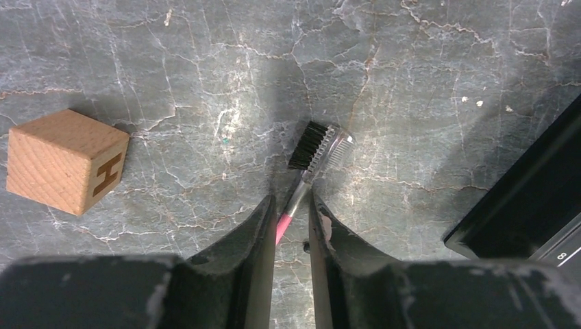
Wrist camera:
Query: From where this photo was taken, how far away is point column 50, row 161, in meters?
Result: Depth: 0.112 m.
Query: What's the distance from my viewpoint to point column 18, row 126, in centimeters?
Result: Close to 11.0 cm.
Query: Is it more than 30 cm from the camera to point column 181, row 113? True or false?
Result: false
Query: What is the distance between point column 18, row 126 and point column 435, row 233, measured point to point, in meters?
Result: About 0.192 m.
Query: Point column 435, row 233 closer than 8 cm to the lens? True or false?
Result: false
